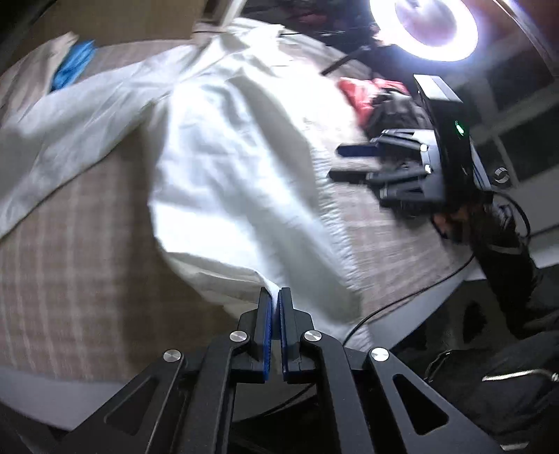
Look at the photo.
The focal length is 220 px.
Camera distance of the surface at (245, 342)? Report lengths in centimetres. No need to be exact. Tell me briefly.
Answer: I'd estimate 7 cm.
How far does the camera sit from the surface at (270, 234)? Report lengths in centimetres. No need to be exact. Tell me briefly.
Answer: It's 23 cm away.
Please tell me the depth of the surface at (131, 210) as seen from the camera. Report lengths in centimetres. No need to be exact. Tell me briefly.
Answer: 18 cm.
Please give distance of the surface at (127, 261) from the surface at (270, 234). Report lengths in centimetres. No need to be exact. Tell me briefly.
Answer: Estimated: 15 cm.
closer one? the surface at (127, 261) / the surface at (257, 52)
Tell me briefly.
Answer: the surface at (127, 261)
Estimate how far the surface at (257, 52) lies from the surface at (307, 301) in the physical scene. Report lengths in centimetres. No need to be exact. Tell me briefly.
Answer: Roughly 41 cm.
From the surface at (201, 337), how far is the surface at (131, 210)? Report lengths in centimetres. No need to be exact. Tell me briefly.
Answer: approx 14 cm
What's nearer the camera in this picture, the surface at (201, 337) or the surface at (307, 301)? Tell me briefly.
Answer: The surface at (201, 337) is closest.
